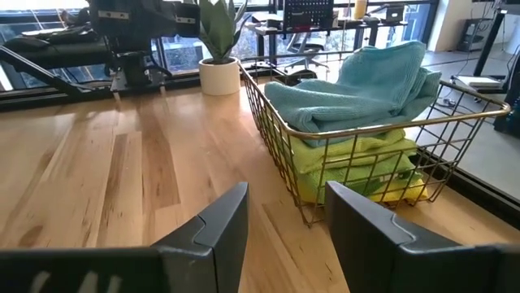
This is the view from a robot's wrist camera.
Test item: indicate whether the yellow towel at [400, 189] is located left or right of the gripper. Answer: Right.
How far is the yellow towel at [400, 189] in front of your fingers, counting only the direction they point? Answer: 6.0 inches.
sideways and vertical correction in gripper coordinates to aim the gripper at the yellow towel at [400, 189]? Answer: Right by 5.3 inches, down by 3.3 inches.
